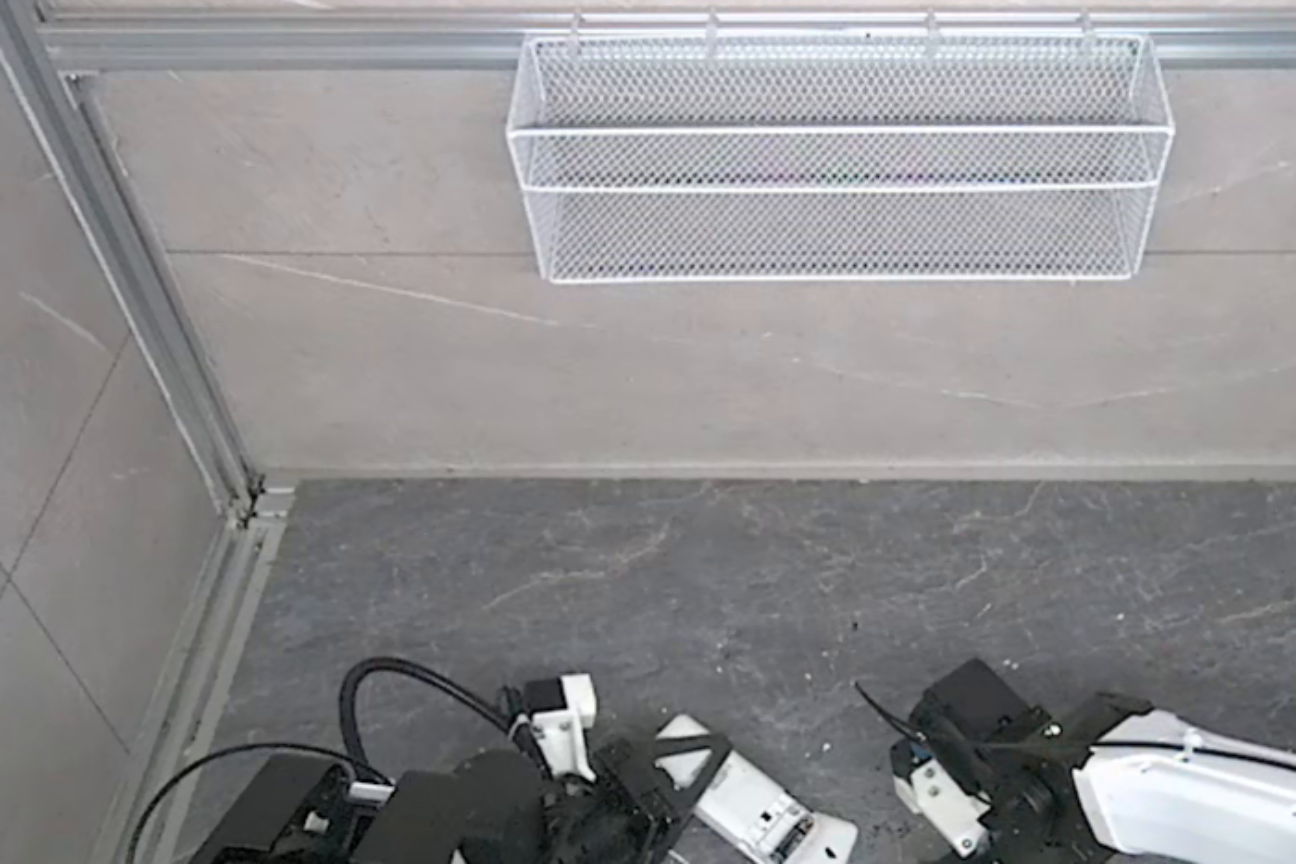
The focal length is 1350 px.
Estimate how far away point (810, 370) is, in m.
1.179
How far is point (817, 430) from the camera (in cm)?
122.8
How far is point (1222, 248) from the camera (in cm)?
107.9
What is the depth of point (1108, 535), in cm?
120.0
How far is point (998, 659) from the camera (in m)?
1.107
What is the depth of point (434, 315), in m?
1.126
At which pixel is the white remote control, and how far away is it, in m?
(747, 803), 0.941 m
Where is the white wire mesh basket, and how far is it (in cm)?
(630, 174), 90.0 cm
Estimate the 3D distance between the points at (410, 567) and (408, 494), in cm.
9.9
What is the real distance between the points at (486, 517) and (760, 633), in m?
0.282
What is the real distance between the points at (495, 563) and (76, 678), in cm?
33.0
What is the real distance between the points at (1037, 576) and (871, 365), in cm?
23.3
